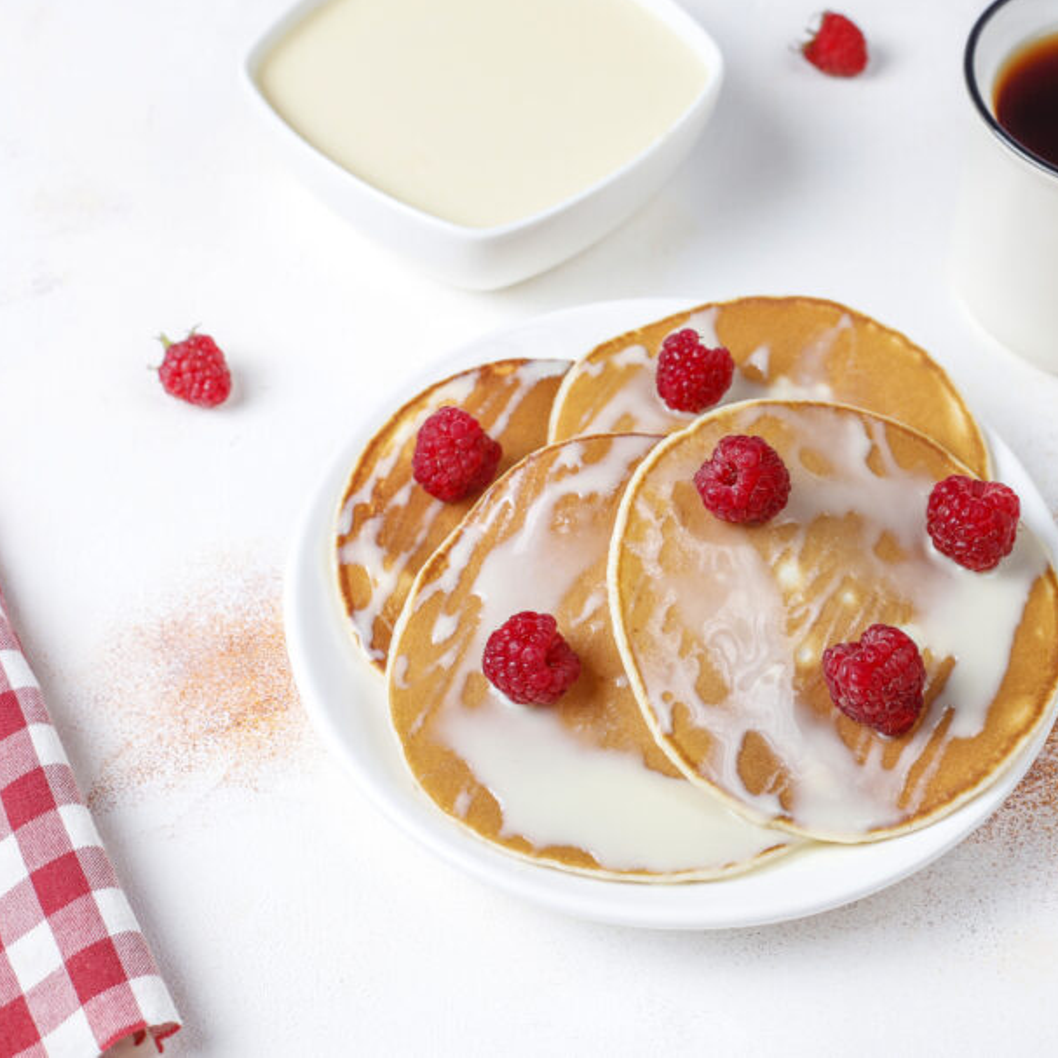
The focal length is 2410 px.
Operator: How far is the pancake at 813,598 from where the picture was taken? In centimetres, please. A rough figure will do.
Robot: 59 centimetres
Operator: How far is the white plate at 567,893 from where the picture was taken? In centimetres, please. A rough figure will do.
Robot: 56 centimetres
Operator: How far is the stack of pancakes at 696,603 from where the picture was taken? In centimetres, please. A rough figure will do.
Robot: 59 centimetres
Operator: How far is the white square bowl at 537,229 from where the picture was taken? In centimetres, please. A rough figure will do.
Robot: 68 centimetres
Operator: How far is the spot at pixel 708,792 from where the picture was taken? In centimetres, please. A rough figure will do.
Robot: 57 centimetres
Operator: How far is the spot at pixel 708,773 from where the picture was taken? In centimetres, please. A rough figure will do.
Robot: 57 centimetres
